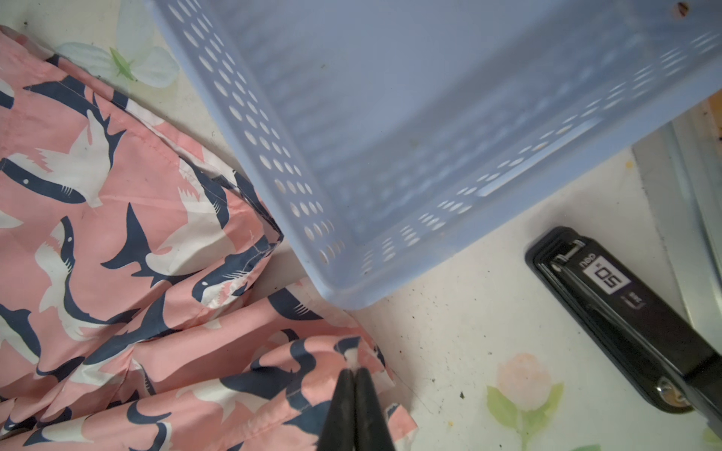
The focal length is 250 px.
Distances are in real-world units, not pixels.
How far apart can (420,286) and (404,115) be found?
12.5 cm

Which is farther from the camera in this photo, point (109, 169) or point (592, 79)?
point (109, 169)

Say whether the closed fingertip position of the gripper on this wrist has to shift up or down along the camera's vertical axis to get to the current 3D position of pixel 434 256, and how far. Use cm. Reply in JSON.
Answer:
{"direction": "up", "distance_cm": 4.2}

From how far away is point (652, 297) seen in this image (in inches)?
5.73

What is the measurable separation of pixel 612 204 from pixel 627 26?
4.26 inches

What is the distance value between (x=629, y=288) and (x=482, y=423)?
0.146m

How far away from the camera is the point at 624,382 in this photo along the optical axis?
0.195 metres

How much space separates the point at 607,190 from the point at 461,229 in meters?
0.148

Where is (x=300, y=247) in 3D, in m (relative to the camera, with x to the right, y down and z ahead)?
(-0.027, 0.005, 0.126)

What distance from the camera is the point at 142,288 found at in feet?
0.724

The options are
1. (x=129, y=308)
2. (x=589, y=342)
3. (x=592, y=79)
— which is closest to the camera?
(x=592, y=79)

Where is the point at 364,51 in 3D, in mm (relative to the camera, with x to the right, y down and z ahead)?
(8, -129, 187)

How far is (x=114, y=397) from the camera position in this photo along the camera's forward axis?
23.5 centimetres

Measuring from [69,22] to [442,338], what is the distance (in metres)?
0.404

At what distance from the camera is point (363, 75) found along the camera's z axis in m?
0.189

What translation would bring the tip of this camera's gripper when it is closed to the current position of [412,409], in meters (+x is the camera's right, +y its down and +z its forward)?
(0.052, 0.089, 0.125)

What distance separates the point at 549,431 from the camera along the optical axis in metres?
0.207

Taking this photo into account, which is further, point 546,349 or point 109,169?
point 109,169

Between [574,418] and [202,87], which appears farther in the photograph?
[574,418]

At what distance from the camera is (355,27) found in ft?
0.610

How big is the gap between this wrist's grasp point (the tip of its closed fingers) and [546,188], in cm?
11.3

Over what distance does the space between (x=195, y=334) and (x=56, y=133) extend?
0.727 ft

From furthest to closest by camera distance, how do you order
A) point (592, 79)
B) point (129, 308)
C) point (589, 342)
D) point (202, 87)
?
point (129, 308) > point (589, 342) > point (592, 79) > point (202, 87)

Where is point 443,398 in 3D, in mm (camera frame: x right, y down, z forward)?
(76, 128, 215)

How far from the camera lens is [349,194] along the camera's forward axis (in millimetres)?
200

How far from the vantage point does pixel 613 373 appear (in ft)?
0.640

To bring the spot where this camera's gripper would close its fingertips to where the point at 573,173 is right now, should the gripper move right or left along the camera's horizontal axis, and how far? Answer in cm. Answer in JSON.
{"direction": "right", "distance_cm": 9.7}
